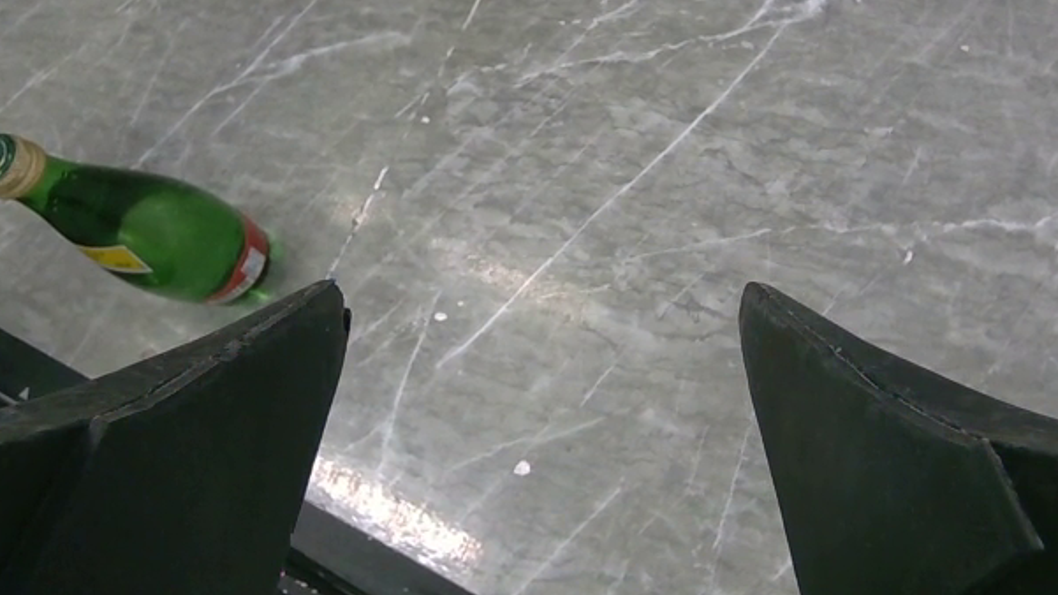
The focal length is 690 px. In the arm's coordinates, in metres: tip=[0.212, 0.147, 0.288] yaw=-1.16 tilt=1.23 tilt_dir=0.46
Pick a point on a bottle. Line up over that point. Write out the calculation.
Bottle: at (161, 235)
Where the gripper would land: (632, 409)
Error right in the image ≈ -0.247 m
Error up in the image ≈ 0.085 m
Image right, in the arm's axes = (cos(yaw), sin(yaw)) = (cos(-1.16), sin(-1.16)) = (0.399, -0.917)
Image up, in the arm's axes = (-sin(yaw), cos(yaw)) = (0.917, 0.399)
Move = error right × image right + error up × image up = -0.247 × (0.399, -0.917) + 0.085 × (0.917, 0.399) = (-0.021, 0.260) m
Goal = tip + move = (0.212, 0.147) + (-0.021, 0.260) = (0.191, 0.407) m
Length of the move = √((-0.021)² + 0.260²) = 0.261 m
Already lined up (within 0.02 m)? 0.261 ≥ 0.02, so no
